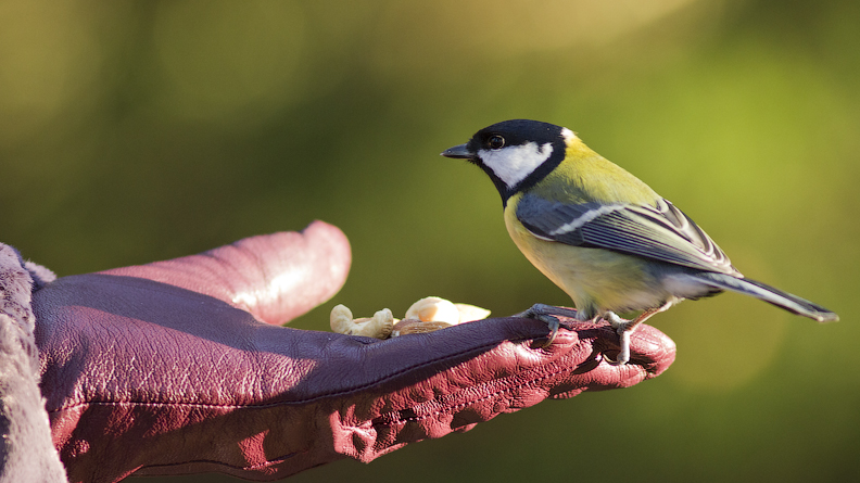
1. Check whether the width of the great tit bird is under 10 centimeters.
yes
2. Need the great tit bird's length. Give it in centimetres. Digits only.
13.4
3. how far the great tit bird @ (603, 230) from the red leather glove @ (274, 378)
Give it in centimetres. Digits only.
11.7
